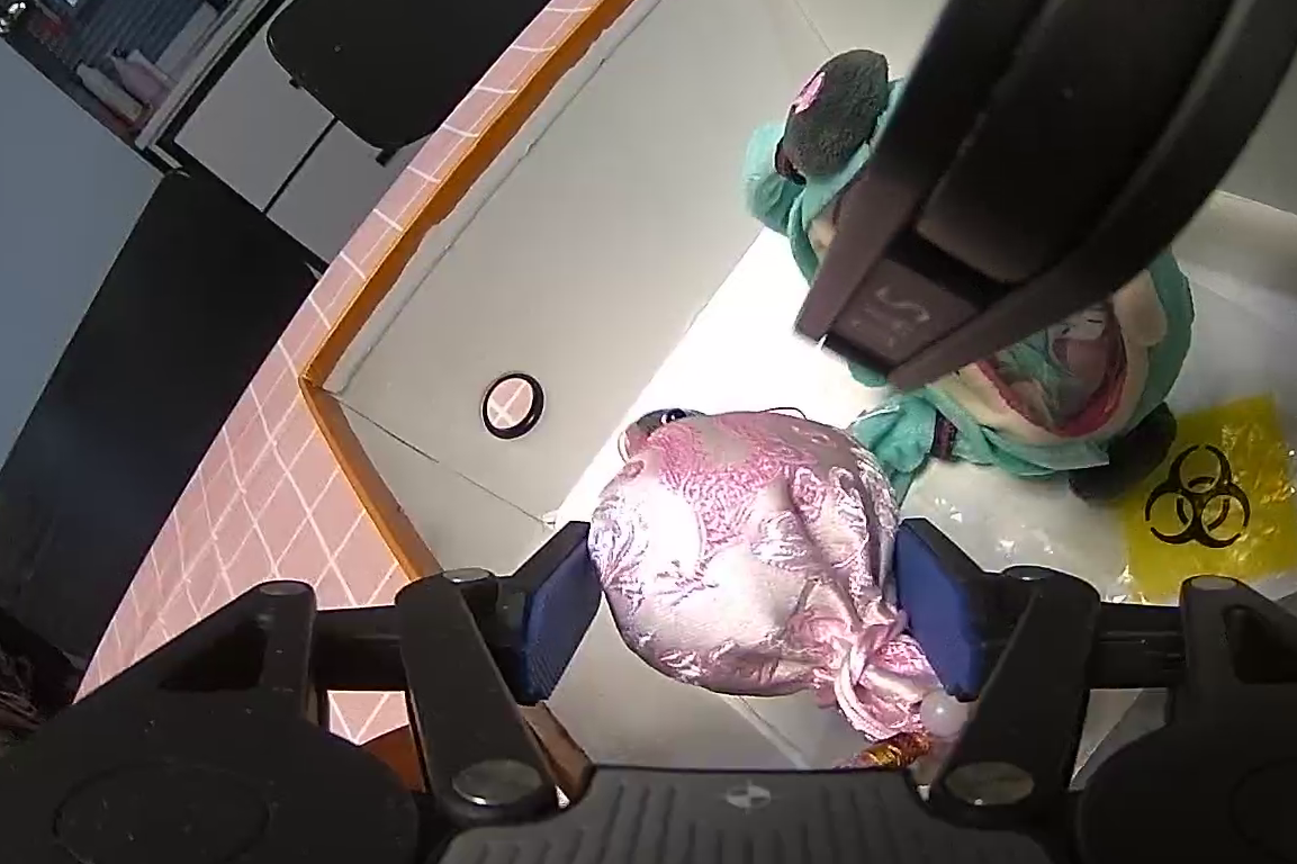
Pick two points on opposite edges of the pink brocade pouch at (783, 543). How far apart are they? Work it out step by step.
Real size ≈ 5.1 cm
Opposite edges: (737, 694), (820, 425)
Size in pixels = √((820 - 737)² + (694 - 425)²) = 282 px
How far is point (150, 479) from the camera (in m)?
0.523
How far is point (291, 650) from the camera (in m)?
0.077
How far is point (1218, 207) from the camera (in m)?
0.228
